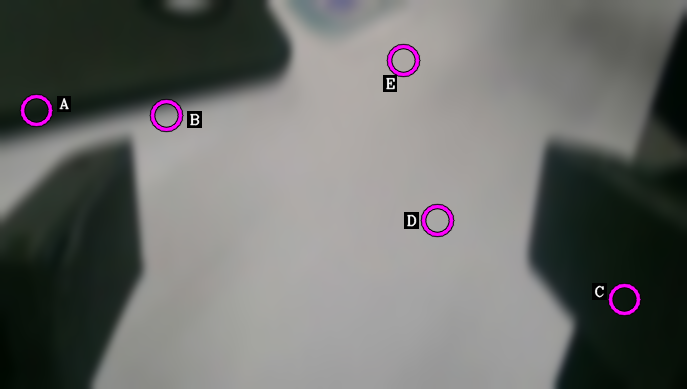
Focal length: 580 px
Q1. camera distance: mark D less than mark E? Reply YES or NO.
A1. YES

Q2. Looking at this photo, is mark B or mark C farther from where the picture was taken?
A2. mark B

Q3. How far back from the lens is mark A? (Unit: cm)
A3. 15.2

